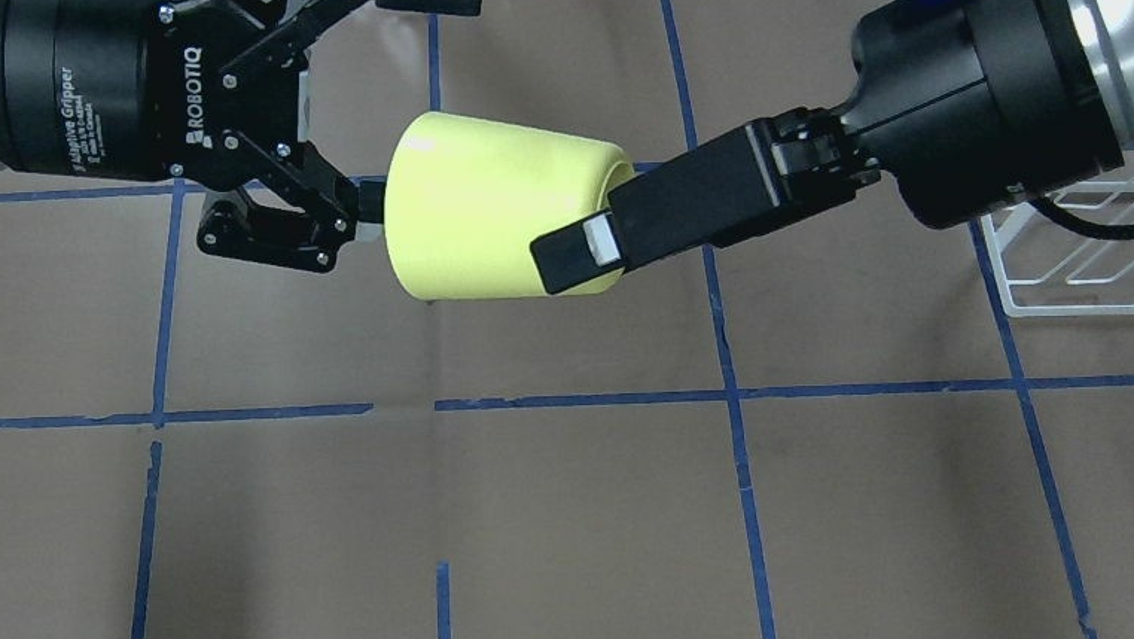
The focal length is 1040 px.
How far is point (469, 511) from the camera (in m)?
0.841
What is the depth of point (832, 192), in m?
0.344
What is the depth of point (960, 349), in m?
0.875
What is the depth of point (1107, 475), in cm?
83.0
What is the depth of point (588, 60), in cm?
103.4
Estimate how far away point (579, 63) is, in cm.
103.3
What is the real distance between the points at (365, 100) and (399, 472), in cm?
39.8
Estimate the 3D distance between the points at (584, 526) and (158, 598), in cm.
34.5
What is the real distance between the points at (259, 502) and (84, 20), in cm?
54.0
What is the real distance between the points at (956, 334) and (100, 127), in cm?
76.9
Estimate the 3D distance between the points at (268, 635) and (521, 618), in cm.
19.7
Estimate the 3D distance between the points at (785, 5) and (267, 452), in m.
0.684
